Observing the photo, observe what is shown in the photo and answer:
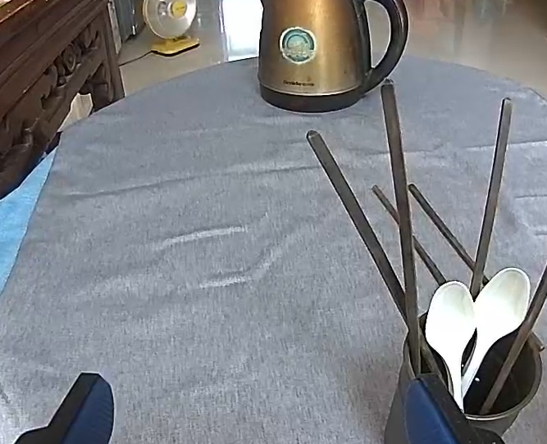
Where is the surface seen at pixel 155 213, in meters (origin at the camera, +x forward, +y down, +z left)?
(0.528, -0.010, 0.126)

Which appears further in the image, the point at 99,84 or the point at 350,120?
the point at 99,84

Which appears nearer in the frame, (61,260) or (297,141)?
(61,260)

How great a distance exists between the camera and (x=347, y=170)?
0.579 meters

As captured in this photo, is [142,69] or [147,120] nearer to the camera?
[147,120]

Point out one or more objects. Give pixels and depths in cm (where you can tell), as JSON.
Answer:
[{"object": "dark grey utensil holder", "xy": [470, 410]}, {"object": "grey-clothed round table", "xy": [224, 279], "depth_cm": 44.8}, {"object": "bronze electric kettle", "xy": [322, 42], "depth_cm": 64.9}]

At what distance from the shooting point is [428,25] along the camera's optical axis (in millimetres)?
3060

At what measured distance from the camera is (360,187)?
1.810ft

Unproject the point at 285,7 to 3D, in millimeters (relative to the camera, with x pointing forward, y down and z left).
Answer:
(639, -291, -18)

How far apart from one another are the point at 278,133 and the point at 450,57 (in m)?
2.322

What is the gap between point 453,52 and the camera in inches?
104.86

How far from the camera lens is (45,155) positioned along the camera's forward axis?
680 mm

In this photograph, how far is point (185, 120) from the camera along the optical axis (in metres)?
0.696

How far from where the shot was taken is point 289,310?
16.43 inches

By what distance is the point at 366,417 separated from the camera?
0.335 m

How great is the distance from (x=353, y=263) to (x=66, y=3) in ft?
2.222

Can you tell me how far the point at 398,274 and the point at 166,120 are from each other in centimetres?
42.1

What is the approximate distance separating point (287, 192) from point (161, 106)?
11.91 inches
